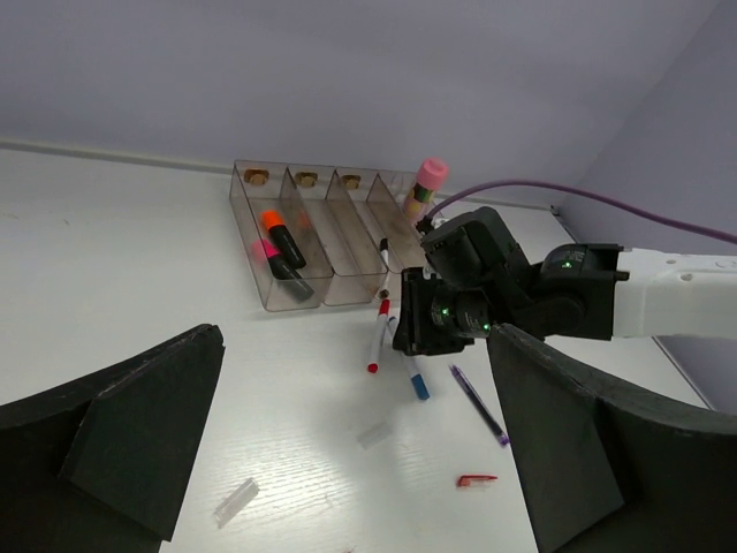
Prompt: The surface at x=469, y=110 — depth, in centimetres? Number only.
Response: 80.3

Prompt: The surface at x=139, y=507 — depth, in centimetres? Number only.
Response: 9.9

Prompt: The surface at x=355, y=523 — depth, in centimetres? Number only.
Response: 41.9

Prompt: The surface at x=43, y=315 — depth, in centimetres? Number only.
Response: 44.9

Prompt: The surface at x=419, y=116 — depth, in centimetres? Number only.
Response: 78.3

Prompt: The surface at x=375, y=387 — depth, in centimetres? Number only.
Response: 53.3

